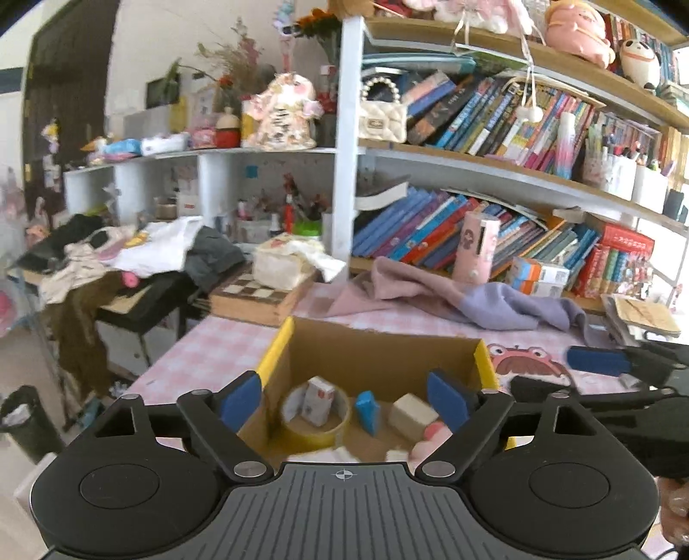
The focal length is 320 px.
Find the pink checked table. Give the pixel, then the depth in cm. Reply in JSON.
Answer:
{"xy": [223, 343], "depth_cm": 50.6}

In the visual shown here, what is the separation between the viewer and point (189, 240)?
670 mm

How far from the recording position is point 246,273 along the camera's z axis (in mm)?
653

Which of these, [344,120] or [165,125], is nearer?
[344,120]

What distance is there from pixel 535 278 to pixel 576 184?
239 millimetres

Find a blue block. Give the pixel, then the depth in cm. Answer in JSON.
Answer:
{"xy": [367, 409], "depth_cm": 36.4}

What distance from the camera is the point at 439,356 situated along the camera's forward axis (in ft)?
1.204

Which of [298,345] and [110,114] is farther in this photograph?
[110,114]

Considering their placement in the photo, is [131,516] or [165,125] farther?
[165,125]

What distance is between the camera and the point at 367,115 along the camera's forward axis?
0.581 metres

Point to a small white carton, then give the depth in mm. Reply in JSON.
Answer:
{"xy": [317, 399], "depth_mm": 363}

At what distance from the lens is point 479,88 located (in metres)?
0.553

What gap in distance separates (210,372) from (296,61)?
80.8 cm

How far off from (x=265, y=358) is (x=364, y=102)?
545 millimetres

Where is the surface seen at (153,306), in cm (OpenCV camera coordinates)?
(-39.1, 1.9, 57.2)

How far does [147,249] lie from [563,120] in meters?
0.986

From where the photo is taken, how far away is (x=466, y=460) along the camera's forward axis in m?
0.060

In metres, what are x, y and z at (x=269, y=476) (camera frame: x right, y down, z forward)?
(-0.016, 0.037, 0.058)

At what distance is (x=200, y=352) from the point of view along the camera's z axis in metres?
0.478

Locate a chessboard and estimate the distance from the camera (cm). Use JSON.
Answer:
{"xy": [254, 295], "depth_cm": 56.4}

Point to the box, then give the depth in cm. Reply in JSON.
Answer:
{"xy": [284, 343], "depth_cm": 35.6}

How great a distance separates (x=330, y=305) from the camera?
63.7 centimetres

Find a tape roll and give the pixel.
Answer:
(331, 430)
